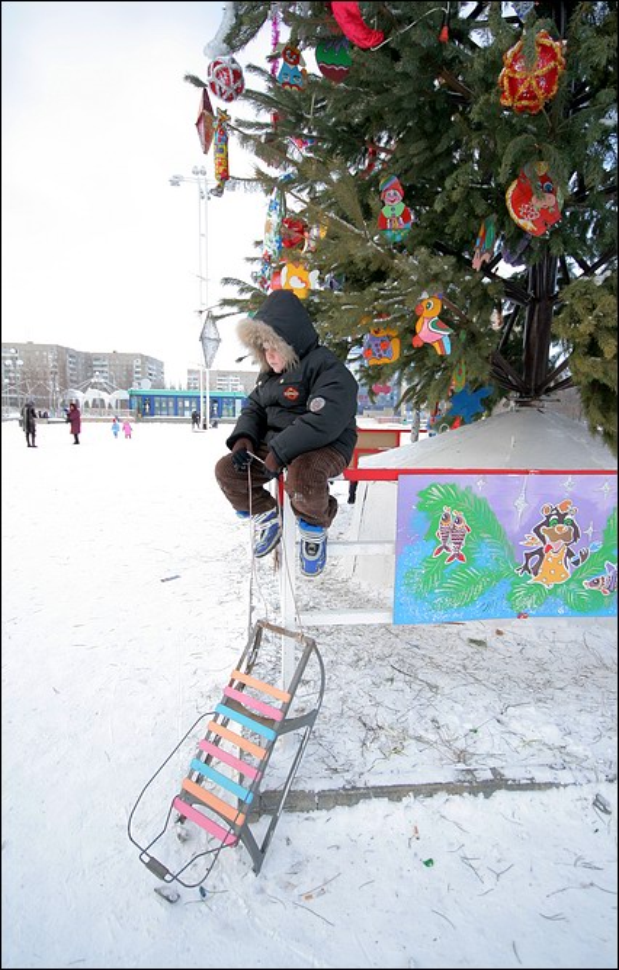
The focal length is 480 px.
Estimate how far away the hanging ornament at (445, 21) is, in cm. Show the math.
Edges: (448, 0), (444, 43)
Physical size ≈ 18.9 cm
Size in the image = √((448 − 444)² + (43 − 0)²) = 43 px
Depth = focal length × physical size / size in the image = 480 × 18.9 / 43 = 211.0 cm
